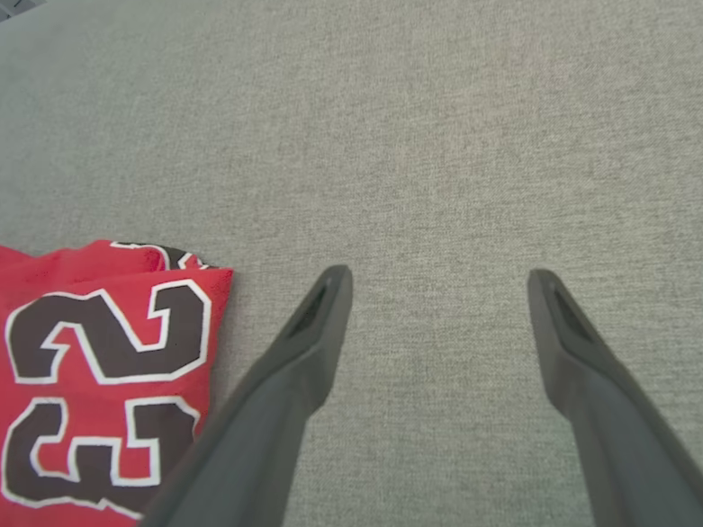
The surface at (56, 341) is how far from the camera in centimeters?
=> Along the camera's viewing axis, the surface at (56, 341) is 18.9 centimetres out.
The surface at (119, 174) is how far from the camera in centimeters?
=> Along the camera's viewing axis, the surface at (119, 174) is 26.3 centimetres out.
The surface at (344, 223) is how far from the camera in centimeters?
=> Along the camera's viewing axis, the surface at (344, 223) is 19.0 centimetres out.
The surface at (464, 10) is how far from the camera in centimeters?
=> Along the camera's viewing axis, the surface at (464, 10) is 20.3 centimetres out.
